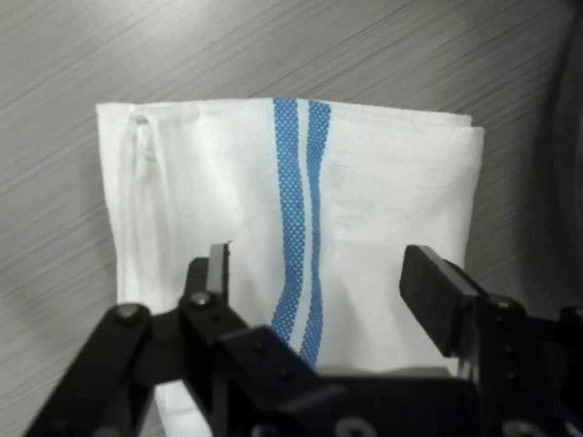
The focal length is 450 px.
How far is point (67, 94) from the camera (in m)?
0.208
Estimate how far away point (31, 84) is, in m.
0.208
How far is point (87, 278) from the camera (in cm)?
22.5
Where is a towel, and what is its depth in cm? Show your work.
Pixel: (323, 182)
Edge pixels: (109, 215), (464, 249)
Size in the image = √((464 − 109)² + (249 − 215)²) = 357 px
Actual size ≈ 15.6 cm
Distance from the camera = focal length × actual size ÷ size in the image = 450 × 15.6 ÷ 357 = 19.7 cm
